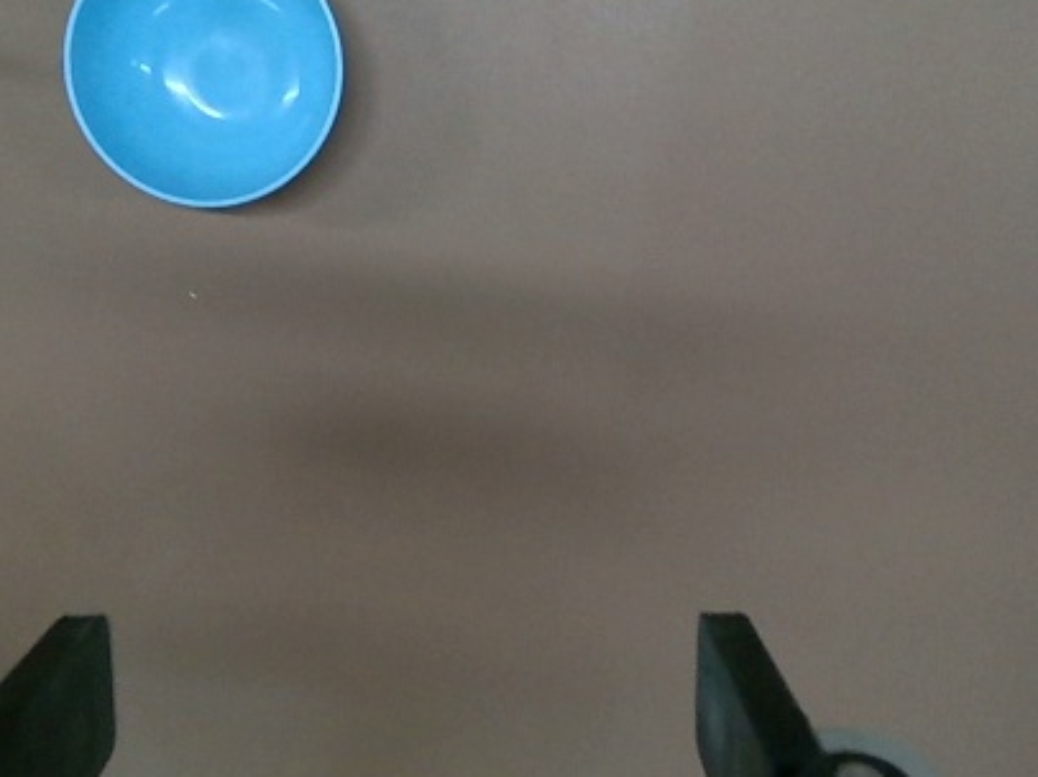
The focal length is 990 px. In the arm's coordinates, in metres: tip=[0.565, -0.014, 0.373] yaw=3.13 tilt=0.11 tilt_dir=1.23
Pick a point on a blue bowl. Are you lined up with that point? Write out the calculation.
Blue bowl: at (203, 49)
Spot straight below the gripper: (476, 241)
Error right in the image ≈ -0.138 m
Error up in the image ≈ 0.102 m
Image right, in the arm's axes = (cos(yaw), sin(yaw)) = (cos(3.13), sin(3.13)) = (-1.000, 0.012)
Image up, in the arm's axes = (-sin(yaw), cos(yaw)) = (-0.012, -1.000)
Move = error right × image right + error up × image up = -0.138 × (-1.000, 0.012) + 0.102 × (-0.012, -1.000) = (0.137, -0.104) m
Goal = tip + move = (0.565, -0.014) + (0.137, -0.104) = (0.702, -0.118) m
Distance to move = √(0.137² + (-0.104)²) = 0.172 m
Lined up (within 0.02 m)? 0.172 ≥ 0.02, so no
